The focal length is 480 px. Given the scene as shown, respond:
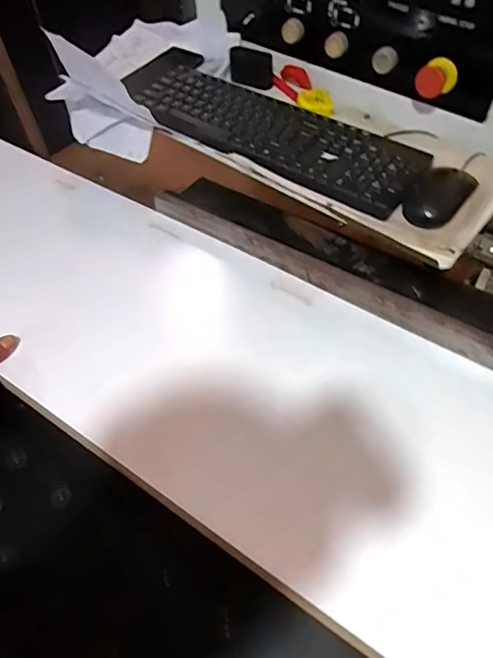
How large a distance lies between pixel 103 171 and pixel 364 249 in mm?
429

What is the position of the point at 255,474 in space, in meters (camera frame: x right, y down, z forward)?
(0.009, 0.153, 0.505)

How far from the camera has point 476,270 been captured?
55.46 inches

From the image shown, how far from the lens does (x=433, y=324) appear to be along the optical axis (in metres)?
0.570

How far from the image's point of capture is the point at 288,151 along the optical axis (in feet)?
2.087

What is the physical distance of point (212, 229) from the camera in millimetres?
674

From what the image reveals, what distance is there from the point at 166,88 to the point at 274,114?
186mm

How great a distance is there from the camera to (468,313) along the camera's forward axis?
55.2 centimetres

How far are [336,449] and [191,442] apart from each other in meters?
0.157

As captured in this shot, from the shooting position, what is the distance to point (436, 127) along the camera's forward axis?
0.666 m

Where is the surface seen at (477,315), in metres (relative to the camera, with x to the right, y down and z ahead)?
(0.263, -0.016, 0.548)

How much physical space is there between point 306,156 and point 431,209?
0.175 meters

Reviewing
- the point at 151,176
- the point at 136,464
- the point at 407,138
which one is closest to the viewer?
the point at 136,464

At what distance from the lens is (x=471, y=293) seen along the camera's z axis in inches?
21.42

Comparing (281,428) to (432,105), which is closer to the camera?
(281,428)

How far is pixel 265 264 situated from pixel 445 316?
0.238 meters

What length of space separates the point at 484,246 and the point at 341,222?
949mm

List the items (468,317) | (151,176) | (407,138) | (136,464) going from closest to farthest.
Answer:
(136,464)
(468,317)
(407,138)
(151,176)

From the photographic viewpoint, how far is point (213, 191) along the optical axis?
0.687 meters

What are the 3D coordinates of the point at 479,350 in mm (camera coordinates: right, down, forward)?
(270, 25, 556)

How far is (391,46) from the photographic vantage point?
683 millimetres

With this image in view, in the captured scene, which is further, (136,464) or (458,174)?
(458,174)

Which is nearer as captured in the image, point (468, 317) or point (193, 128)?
point (468, 317)
